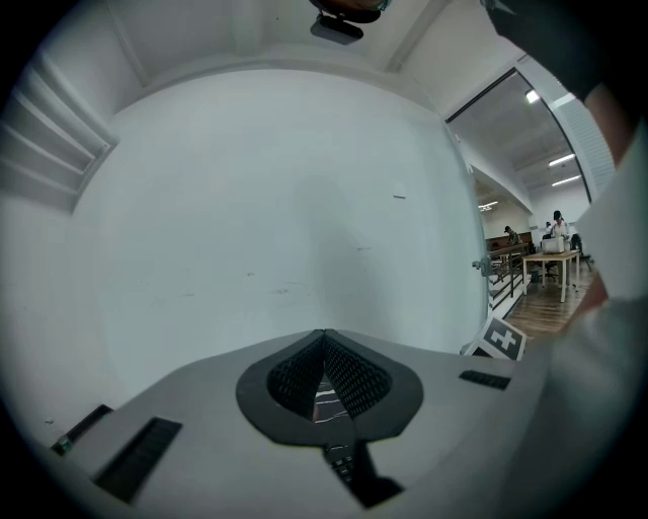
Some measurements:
### Is the spot at pixel (x=384, y=241) farther from the camera than the spot at pixel (x=204, y=234), or is it the other way around? Reply in plain English.
The spot at pixel (x=384, y=241) is the farther one.

### what is distance between the plain pale wall at (x=263, y=223) and the spot at pixel (x=231, y=228)
Reply in plain English.
It's about 13.5 cm.

### Of the spot at pixel (x=231, y=228) and the spot at pixel (x=369, y=323), which one is farther from the camera? Reply in plain English.
The spot at pixel (x=369, y=323) is the more distant one.

### Compute the norm of the vector from the spot at pixel (x=384, y=265) to the spot at pixel (x=194, y=157). Reply in plain English.
Estimated: 105.3 cm.

### Let me check the distance from the spot at pixel (x=204, y=234) to the spot at pixel (x=369, y=323). Reply in plain English.
82.5 cm or so.

### Calculate the distance from the spot at pixel (x=384, y=241) to the spot at pixel (x=260, y=288). Reply in plain English.
Roughly 60.2 cm in a straight line.

